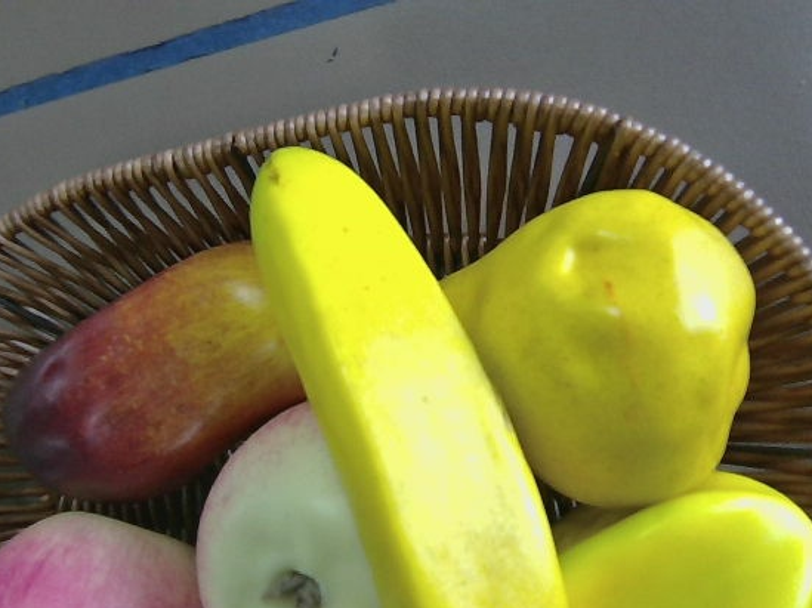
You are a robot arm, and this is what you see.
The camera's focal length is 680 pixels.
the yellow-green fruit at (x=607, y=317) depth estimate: 13.9 cm
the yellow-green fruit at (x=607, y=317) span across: 6.1 cm
